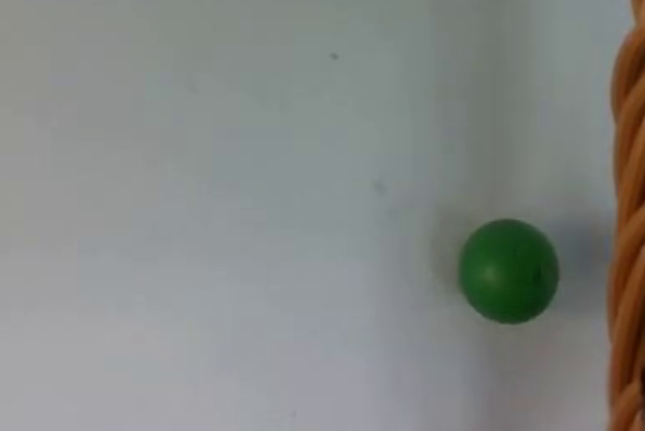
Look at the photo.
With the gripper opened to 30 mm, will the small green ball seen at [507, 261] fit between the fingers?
no
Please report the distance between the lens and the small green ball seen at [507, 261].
About 443 mm.
